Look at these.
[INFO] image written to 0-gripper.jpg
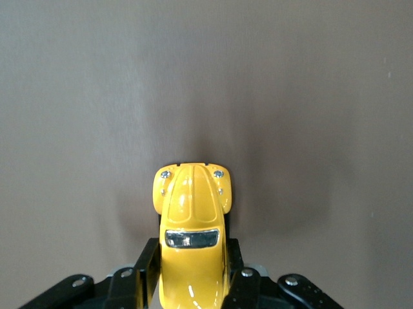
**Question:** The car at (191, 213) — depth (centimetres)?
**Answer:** around 14.1 centimeters

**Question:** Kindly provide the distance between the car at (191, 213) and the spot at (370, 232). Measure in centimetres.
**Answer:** around 13.0 centimeters

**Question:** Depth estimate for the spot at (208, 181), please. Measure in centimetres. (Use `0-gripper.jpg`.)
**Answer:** around 14.7 centimeters

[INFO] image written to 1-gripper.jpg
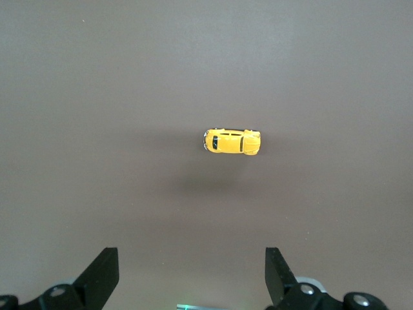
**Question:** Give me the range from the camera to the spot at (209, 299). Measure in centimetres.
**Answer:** around 61.9 centimeters

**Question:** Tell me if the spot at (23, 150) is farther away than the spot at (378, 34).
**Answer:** yes

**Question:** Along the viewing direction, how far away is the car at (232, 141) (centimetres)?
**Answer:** around 47.0 centimeters

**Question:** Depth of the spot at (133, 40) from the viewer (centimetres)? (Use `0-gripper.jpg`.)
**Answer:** around 15.2 centimeters

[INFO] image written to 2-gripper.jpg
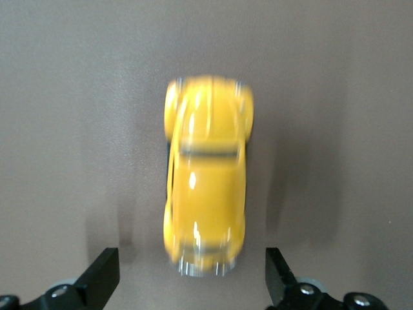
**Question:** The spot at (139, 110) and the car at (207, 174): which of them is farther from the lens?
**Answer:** the spot at (139, 110)

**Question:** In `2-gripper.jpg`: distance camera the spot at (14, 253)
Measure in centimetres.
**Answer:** around 15.6 centimeters

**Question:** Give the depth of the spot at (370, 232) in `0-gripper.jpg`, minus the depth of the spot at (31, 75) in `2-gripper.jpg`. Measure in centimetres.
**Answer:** 3.1 centimeters

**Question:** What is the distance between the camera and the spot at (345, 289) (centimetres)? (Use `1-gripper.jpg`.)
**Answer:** around 58.5 centimeters

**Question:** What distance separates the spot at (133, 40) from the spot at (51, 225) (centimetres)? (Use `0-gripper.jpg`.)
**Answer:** around 13.3 centimeters

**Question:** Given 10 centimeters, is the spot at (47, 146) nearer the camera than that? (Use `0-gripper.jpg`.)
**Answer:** no

